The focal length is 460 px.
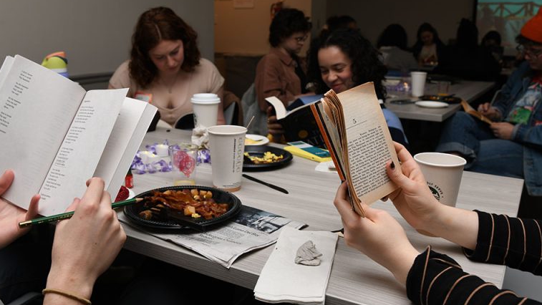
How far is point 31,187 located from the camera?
100cm

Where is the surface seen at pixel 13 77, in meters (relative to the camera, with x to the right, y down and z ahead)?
(-0.56, -0.16, 0.99)

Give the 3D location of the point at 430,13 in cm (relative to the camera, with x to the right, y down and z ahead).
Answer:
(244, -212, 699)

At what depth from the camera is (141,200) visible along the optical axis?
3.41 feet

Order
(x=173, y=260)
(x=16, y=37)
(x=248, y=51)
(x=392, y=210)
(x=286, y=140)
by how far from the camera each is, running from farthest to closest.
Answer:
(x=248, y=51) → (x=16, y=37) → (x=286, y=140) → (x=392, y=210) → (x=173, y=260)

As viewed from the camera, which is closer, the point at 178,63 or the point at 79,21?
the point at 178,63

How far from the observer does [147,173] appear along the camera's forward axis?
1.41 meters

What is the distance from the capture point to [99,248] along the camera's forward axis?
81 cm

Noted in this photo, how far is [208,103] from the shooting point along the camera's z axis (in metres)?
1.71

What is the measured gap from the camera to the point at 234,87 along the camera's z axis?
237 inches

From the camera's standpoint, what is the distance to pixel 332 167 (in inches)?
57.2

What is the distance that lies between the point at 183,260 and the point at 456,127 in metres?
2.05

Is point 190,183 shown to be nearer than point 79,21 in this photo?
Yes

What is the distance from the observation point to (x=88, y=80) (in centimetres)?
324

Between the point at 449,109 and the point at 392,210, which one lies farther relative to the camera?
the point at 449,109

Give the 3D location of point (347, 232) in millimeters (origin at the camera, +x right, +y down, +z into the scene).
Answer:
(132, 138, 801)

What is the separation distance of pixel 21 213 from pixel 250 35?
16.9 feet

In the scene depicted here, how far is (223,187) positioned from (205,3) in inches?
132

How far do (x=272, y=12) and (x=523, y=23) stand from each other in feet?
12.1

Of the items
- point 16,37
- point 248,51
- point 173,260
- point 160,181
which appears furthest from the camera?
point 248,51

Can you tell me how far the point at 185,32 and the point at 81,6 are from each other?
110 cm

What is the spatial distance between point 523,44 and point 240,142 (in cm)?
196

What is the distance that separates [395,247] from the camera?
0.76 metres
